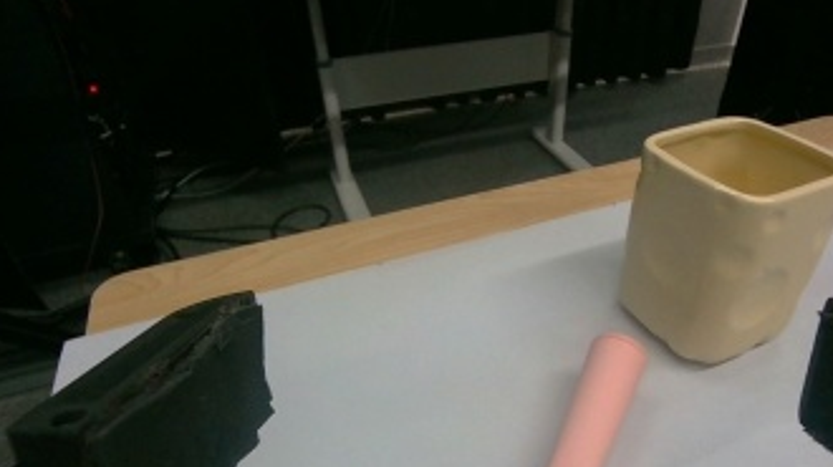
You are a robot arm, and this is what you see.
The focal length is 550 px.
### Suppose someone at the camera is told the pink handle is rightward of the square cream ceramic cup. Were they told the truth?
no

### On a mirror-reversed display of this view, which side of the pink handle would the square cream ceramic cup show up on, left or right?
left

